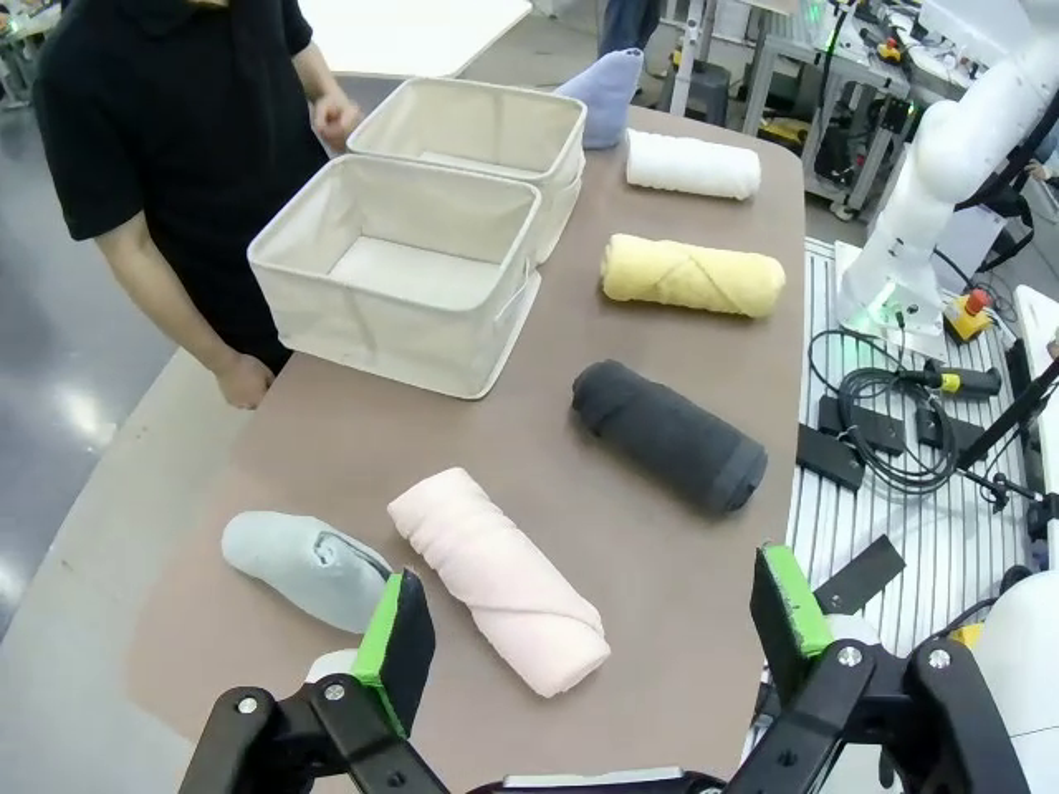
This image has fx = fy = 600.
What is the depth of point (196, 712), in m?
0.45
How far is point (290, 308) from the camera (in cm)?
62.1
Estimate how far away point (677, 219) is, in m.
0.84
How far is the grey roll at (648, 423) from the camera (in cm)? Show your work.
Physical size ~ 20.9 cm
Edge pixels: (578, 378), (753, 491)
Size in pixels = sqrt((753 - 578)**2 + (491 - 378)**2) = 208 px
Depth = focal length * physical size / size in pixels = 600 * 20.9 / 208 = 60.3 cm
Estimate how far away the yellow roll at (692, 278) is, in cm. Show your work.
Physical size ~ 7.4 cm
Edge pixels: (689, 306), (697, 246)
Size in pixels = sqrt((697 - 689)**2 + (306 - 246)**2) = 61 px
Depth = focal length * physical size / size in pixels = 600 * 7.4 / 61 = 72.8 cm
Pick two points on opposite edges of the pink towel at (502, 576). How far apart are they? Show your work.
Physical size ~ 7.6 cm
Edge pixels: (470, 607), (535, 546)
Size in pixels = sqrt((535 - 470)**2 + (607 - 546)**2) = 89 px
